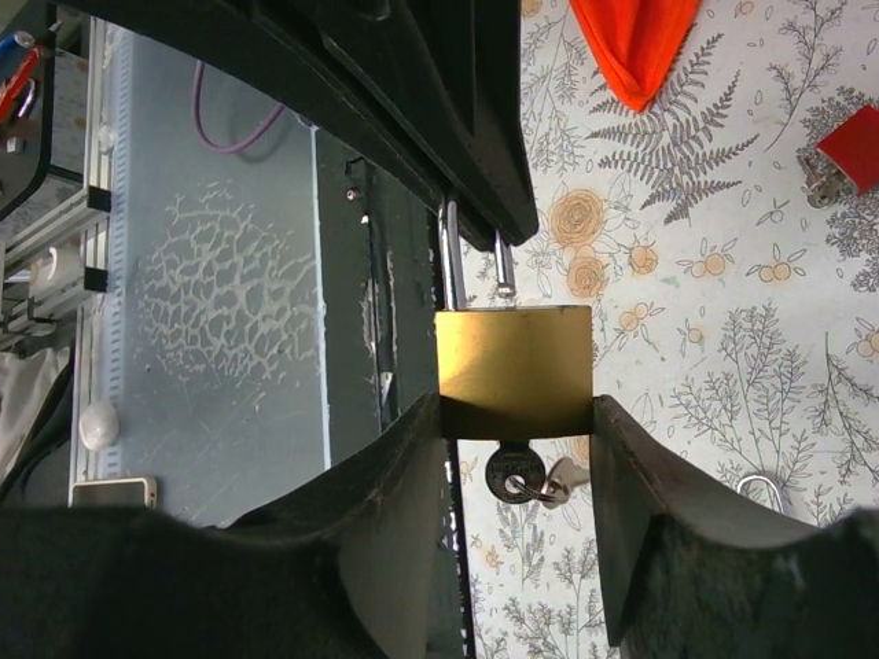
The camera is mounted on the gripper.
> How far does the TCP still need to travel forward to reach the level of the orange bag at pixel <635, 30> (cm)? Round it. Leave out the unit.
31
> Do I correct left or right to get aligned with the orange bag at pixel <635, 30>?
right
